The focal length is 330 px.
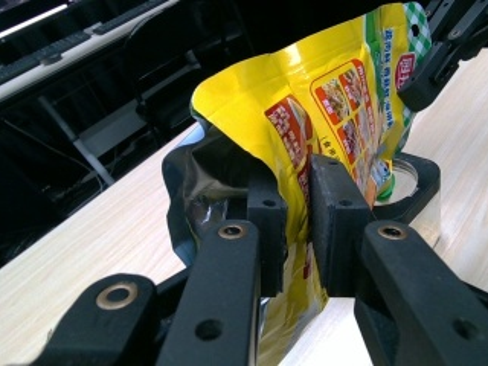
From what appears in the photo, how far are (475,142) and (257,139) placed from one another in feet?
1.202

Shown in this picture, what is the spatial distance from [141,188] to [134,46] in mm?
737

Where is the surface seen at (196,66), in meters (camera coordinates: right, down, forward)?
(-0.246, -0.608, 1.751)

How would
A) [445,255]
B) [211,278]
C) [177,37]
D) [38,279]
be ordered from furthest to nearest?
[177,37] > [38,279] > [445,255] > [211,278]

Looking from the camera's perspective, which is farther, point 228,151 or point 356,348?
point 356,348

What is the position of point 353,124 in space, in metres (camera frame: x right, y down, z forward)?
(0.049, -0.026, 0.145)

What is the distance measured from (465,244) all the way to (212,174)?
0.270m

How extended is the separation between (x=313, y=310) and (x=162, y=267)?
0.295m

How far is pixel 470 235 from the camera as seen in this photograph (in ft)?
0.907

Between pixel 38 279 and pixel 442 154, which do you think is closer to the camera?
pixel 442 154

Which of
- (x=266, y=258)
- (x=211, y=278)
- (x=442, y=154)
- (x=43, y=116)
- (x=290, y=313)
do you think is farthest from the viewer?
(x=43, y=116)

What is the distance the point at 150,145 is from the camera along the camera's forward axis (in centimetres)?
206.6

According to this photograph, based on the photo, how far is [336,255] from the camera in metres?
0.083

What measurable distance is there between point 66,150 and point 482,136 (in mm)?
1962

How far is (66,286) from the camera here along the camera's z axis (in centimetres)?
44.6

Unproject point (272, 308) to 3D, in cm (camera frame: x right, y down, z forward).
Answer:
(0.9, 4.1, 10.7)

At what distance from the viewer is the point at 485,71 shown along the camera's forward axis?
0.443 meters

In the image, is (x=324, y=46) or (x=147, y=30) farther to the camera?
(x=147, y=30)

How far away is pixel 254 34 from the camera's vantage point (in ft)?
5.964

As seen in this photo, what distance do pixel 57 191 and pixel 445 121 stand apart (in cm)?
212.5

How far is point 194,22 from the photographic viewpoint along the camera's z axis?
1234mm

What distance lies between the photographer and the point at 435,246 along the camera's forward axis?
11.04 inches

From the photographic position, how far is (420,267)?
6.0 cm
